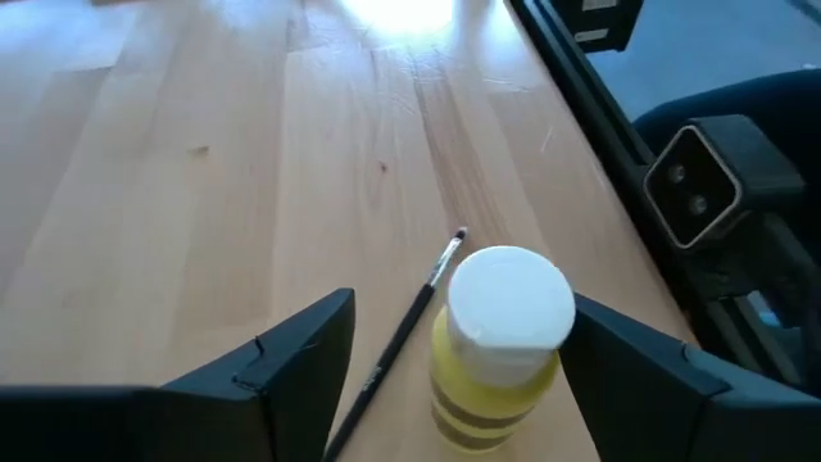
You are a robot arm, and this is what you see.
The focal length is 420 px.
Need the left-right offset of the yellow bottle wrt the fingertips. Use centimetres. 0.8 centimetres right.
